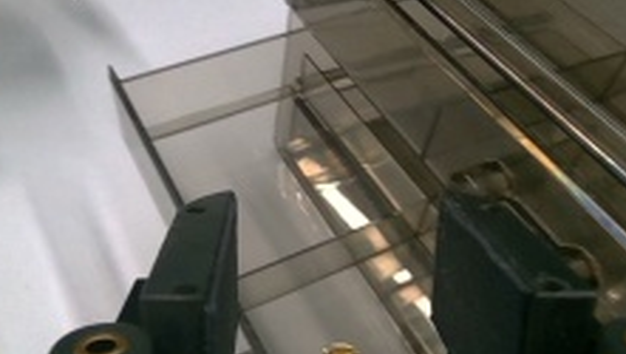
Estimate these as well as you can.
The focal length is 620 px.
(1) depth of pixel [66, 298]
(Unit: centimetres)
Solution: 19.8 centimetres.
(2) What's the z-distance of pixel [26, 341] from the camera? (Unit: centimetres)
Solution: 18.6 centimetres.
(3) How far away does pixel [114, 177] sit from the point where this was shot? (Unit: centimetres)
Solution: 23.6 centimetres.
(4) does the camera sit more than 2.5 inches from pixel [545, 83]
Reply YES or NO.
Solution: YES.
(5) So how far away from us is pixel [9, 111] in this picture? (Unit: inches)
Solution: 9.9 inches.
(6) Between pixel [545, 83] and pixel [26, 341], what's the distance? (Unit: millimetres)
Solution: 165 millimetres.
